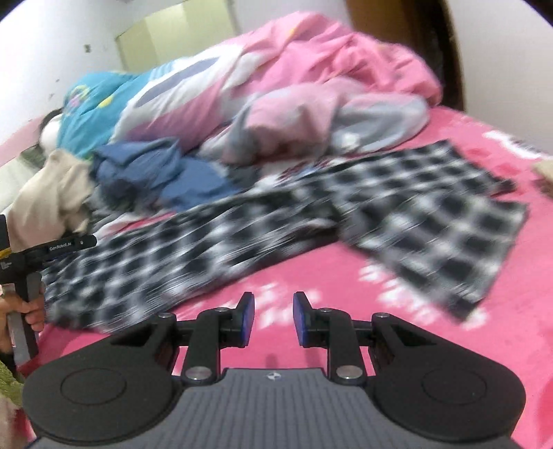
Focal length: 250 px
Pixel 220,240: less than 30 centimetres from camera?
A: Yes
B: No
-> B
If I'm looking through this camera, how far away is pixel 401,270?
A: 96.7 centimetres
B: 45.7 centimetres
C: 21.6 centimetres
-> C
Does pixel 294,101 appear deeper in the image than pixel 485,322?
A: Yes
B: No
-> A
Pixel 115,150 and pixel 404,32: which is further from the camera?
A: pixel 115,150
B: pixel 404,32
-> B
